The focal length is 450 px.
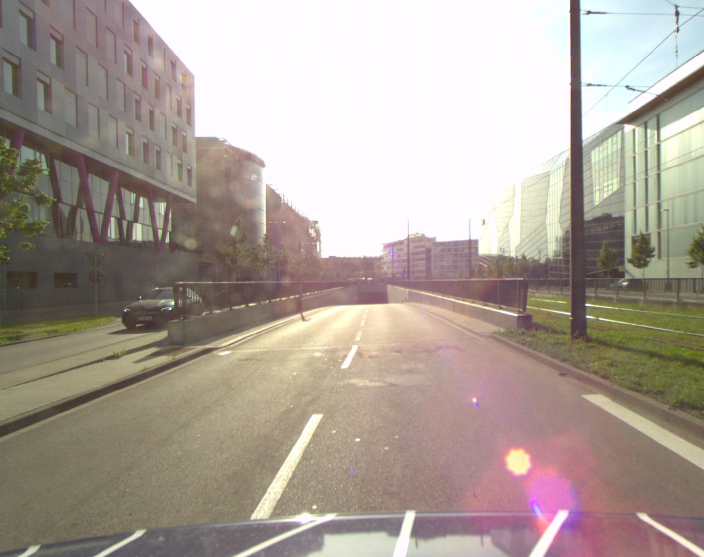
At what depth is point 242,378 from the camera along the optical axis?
8.73 m

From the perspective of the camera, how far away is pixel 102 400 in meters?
7.34

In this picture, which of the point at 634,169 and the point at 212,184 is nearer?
the point at 634,169

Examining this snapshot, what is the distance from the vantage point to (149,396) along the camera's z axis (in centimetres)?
772

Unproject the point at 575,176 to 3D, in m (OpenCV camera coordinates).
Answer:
(4.96, -2.24, 9.40)

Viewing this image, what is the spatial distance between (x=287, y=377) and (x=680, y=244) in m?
55.5

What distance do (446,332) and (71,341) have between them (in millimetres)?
11760

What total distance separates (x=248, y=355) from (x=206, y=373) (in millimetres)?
2385

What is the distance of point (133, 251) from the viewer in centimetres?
4555

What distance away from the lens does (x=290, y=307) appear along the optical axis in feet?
90.4

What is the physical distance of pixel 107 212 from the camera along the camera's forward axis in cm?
4192

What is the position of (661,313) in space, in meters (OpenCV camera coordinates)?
(12.93, 1.46, 17.14)

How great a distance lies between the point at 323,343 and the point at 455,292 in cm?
1171

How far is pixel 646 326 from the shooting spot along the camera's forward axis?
12710 mm

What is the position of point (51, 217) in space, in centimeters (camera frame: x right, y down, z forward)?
(-2199, -445, 3724)

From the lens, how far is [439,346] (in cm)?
1133

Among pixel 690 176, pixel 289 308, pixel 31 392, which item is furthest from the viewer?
pixel 690 176

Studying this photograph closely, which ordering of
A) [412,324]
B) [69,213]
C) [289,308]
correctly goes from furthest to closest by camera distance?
[69,213]
[289,308]
[412,324]

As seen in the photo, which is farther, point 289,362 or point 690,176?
point 690,176

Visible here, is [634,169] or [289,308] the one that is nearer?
[289,308]

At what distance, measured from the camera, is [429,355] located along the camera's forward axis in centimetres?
1000

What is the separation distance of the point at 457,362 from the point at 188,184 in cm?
5623

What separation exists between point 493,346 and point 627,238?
5976 centimetres
